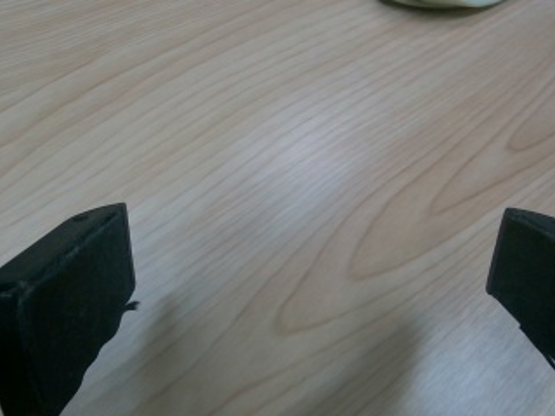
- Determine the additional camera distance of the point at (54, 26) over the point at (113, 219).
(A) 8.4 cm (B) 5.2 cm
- (A) 8.4 cm
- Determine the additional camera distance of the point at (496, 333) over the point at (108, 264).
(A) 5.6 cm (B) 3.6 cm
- (B) 3.6 cm
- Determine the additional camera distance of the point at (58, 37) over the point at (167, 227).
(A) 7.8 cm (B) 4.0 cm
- (B) 4.0 cm
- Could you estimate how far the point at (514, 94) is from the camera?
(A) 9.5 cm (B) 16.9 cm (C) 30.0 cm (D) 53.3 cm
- (B) 16.9 cm
